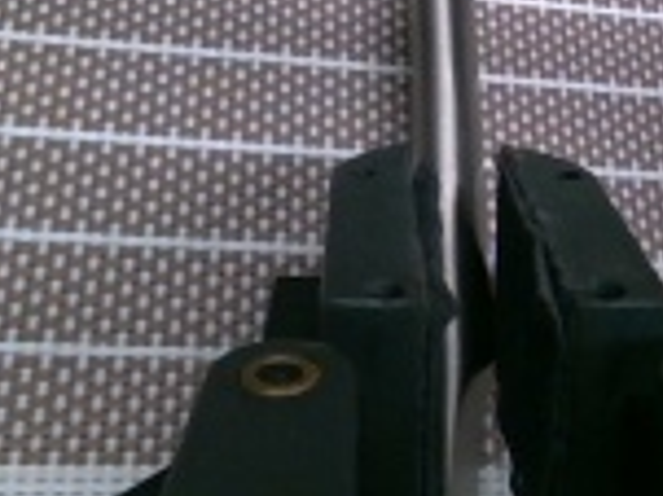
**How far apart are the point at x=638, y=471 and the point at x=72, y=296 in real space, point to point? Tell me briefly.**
The distance separating the point at x=638, y=471 and the point at x=72, y=296 is roughly 6.2cm.

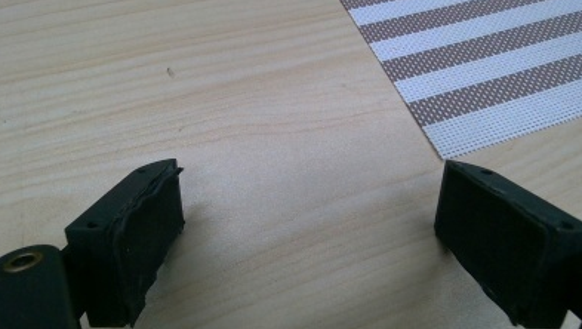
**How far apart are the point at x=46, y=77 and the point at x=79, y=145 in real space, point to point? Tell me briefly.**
The distance separating the point at x=46, y=77 and the point at x=79, y=145 is roughly 3.9cm.

